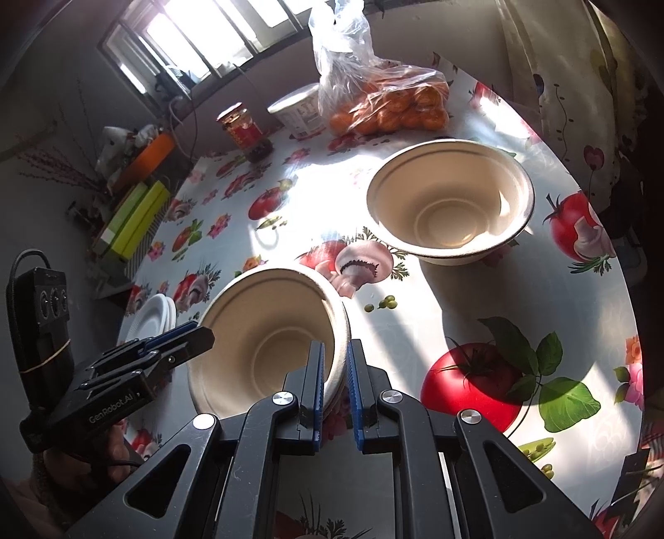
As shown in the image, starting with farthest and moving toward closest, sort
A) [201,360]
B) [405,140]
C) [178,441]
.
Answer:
[405,140], [201,360], [178,441]

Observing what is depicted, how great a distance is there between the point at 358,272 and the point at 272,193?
231 mm

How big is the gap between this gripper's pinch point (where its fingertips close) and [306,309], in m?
0.062

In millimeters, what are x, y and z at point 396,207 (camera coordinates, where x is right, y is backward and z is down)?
(56, -207, -64)

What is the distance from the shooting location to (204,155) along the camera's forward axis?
65.2 cm

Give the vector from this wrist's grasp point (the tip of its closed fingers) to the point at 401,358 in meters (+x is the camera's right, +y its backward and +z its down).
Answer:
(0.048, -0.038, 0.016)

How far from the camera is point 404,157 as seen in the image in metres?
0.202

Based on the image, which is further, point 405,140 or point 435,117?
point 405,140

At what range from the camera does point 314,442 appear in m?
0.066

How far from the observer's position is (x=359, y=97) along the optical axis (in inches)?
12.65

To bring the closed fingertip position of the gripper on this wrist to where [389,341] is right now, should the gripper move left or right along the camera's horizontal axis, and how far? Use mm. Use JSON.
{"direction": "right", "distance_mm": 41}

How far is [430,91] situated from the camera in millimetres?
253

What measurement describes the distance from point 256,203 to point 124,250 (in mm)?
490

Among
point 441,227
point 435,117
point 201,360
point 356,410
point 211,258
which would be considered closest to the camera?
point 356,410

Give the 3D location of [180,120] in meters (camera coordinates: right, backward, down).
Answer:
(-0.507, -0.618, -0.544)

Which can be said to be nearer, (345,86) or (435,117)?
(435,117)

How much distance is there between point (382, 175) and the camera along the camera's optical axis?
20.2cm

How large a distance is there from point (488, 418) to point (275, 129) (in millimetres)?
741

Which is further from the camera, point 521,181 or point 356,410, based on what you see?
point 521,181

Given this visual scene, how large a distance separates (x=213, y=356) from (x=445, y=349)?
0.574 feet

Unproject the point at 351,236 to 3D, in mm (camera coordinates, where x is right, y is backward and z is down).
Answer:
(19, -250, -46)

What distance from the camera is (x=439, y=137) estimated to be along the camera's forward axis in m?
0.279

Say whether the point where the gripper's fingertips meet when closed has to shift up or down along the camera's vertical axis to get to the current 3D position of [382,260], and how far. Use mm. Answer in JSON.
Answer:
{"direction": "up", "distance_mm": 55}

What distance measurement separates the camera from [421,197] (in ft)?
0.702

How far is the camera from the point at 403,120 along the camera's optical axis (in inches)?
11.84

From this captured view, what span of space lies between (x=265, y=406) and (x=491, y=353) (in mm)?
141

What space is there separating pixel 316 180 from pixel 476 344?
0.961 ft
